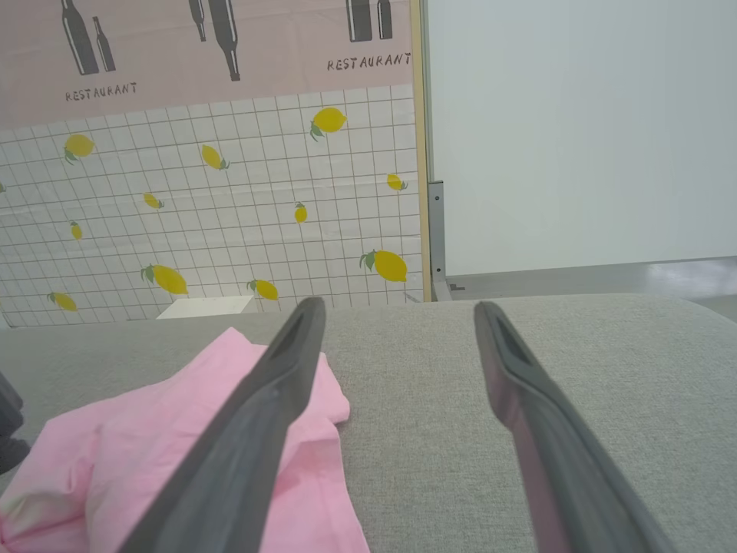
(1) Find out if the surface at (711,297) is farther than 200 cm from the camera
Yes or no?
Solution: No
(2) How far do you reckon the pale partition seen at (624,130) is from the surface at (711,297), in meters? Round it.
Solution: About 0.52 m
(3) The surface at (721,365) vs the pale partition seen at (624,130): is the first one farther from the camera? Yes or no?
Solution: No
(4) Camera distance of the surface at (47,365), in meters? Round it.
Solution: About 0.41 m
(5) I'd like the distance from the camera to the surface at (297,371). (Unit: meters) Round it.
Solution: About 0.09 m
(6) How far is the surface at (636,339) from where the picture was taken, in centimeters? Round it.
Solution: About 35 cm
